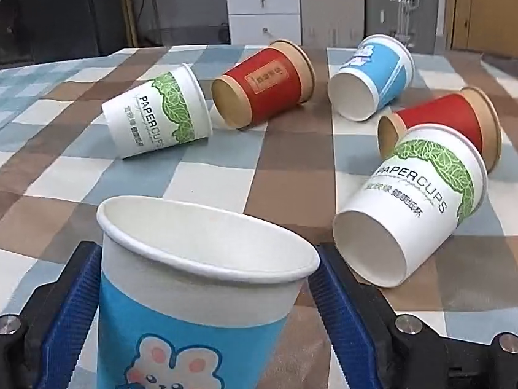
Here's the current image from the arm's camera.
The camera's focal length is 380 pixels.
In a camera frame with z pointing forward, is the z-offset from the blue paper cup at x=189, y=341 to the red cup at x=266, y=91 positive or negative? positive
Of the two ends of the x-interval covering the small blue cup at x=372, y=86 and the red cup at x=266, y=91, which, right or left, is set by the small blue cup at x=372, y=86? right
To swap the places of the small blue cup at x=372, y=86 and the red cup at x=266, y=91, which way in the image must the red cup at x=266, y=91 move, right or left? right
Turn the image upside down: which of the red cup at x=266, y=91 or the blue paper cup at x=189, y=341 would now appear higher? the blue paper cup
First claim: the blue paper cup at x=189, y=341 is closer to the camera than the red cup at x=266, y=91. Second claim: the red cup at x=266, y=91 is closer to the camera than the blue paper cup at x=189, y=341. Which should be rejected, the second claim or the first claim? the second claim
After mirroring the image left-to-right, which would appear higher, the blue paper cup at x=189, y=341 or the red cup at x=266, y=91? the red cup
